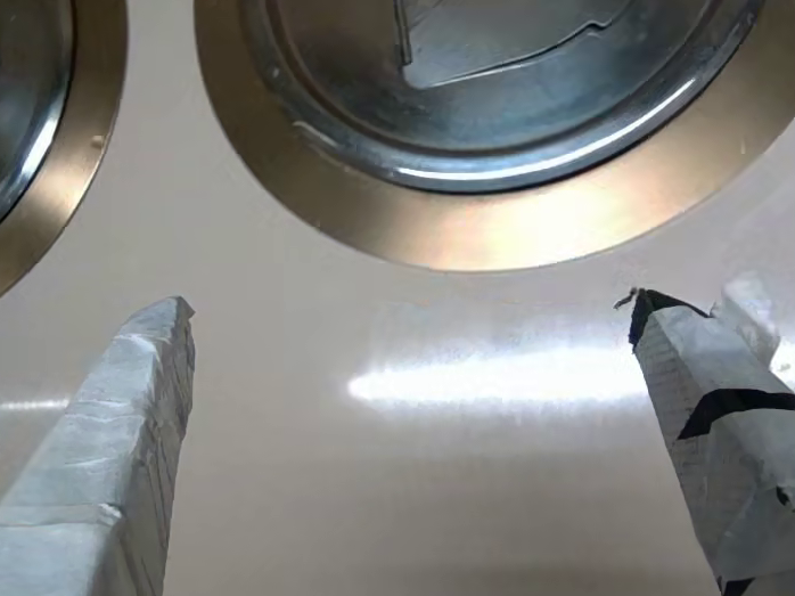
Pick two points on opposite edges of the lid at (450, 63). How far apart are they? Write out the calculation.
Real size ≈ 19.9 cm
Endpoints: (264, 63), (724, 63)
Size in pixels = 724 − 264 = 460 px
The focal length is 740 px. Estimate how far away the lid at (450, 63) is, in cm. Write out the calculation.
Distance from the camera = focal length × real size / size in pixels = 740 × 19.9 / 460 = 32.0 cm
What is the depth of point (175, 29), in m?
0.379
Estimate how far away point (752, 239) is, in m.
0.274
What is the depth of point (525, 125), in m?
0.305
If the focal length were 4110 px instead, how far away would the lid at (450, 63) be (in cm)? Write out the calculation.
Distance from the camera = focal length × real size / size in pixels = 4110 × 19.9 / 460 = 177.8 cm
